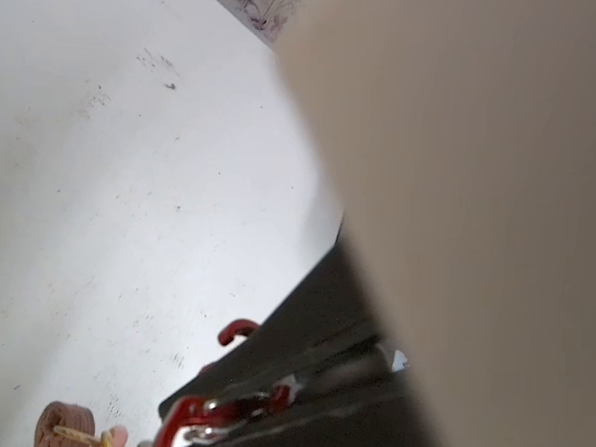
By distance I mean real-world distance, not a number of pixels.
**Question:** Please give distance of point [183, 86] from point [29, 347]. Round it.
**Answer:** 30 centimetres

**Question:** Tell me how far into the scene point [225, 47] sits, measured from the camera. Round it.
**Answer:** 56 centimetres

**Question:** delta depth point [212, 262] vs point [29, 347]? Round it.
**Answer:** 13 centimetres

